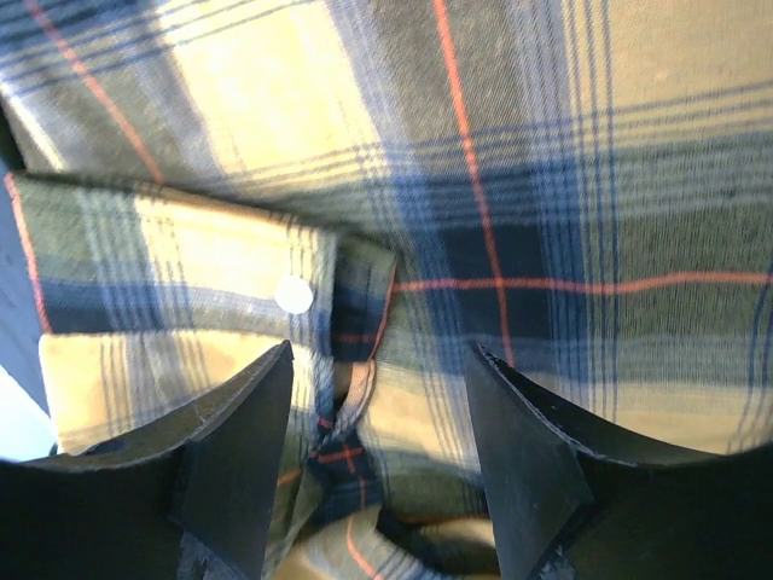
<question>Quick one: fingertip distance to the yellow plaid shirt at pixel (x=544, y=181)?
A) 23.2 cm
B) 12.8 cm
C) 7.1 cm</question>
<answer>C)</answer>
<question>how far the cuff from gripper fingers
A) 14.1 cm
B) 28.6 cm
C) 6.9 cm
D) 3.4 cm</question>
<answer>C)</answer>
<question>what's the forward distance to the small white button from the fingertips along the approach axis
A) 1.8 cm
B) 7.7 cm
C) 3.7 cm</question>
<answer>A)</answer>
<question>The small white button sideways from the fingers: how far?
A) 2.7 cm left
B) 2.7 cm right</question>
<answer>A)</answer>
